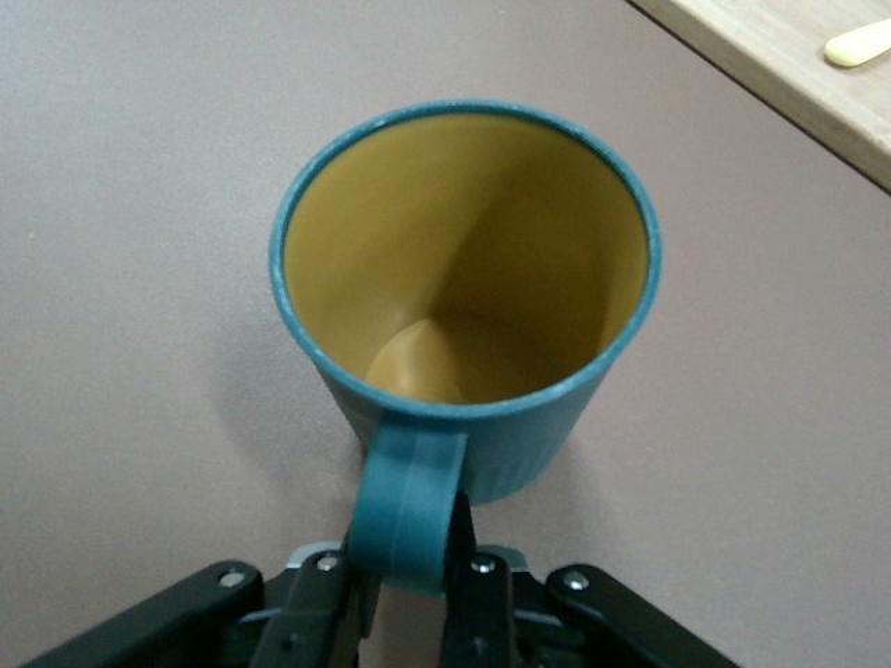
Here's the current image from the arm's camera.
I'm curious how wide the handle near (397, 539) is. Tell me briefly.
Something like 1.8 centimetres.

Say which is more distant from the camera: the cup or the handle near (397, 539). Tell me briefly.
The cup, it's more distant.

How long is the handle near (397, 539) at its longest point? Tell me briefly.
I'd guess 3.0 centimetres.

